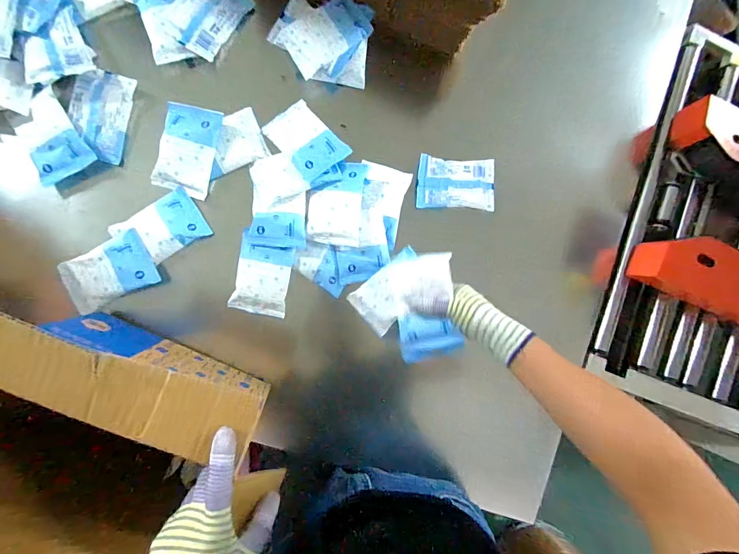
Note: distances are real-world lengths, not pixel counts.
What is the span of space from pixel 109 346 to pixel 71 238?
0.247 metres

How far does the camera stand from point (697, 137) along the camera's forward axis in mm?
662

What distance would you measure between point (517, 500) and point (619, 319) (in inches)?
15.35

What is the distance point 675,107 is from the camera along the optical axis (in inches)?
28.55

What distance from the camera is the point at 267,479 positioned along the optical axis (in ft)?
1.196

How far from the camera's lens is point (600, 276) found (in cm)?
67.1

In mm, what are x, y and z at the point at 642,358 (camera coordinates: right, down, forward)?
(524, 157, 680)

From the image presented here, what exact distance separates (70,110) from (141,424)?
508 millimetres

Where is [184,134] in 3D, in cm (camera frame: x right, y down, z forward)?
(-28.0, -21.7, 53.7)

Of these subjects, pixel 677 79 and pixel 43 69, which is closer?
pixel 43 69

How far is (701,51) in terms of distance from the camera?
758 mm

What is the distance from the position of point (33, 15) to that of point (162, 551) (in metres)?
0.717

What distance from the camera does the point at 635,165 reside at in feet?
2.312

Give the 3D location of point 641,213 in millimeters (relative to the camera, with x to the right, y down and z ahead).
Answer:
(532, -123, 692)

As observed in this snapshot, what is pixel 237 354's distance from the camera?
79.8 cm

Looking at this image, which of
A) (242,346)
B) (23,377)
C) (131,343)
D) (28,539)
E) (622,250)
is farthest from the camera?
(28,539)

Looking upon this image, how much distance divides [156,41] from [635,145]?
88.4 cm

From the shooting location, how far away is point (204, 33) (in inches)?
21.82

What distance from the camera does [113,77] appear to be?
1.750ft

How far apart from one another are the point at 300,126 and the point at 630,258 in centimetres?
64.5

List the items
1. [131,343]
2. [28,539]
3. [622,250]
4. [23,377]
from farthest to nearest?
[28,539] → [622,250] → [131,343] → [23,377]

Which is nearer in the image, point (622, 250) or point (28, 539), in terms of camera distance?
point (622, 250)

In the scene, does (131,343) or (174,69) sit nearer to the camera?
(131,343)
